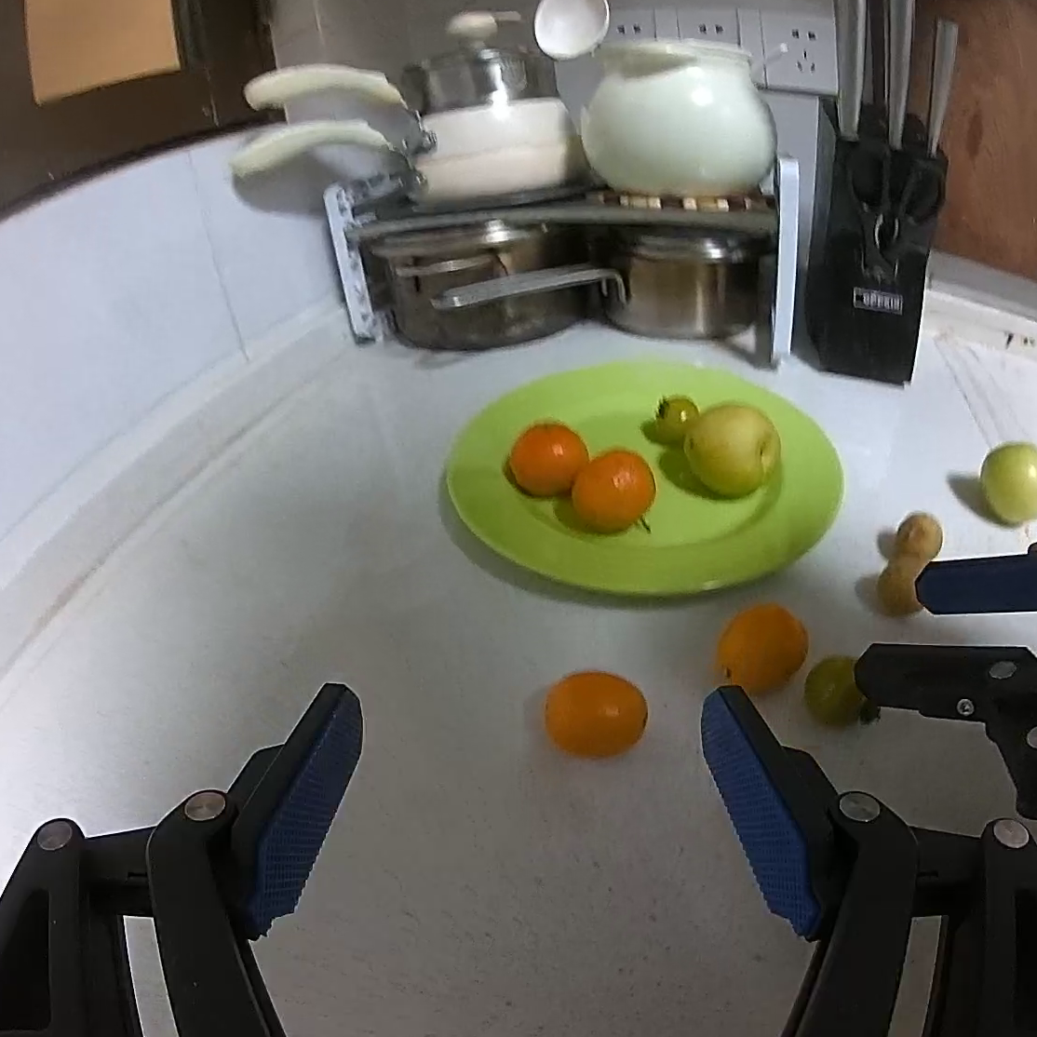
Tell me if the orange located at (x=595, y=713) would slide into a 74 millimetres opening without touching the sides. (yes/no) yes
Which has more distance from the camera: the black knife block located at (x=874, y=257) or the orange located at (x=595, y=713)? black knife block
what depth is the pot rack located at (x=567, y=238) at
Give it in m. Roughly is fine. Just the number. 0.46
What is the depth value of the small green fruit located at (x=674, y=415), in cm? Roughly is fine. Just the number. 33
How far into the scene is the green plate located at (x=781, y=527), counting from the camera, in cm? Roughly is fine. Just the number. 26
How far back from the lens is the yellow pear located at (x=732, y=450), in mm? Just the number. 271
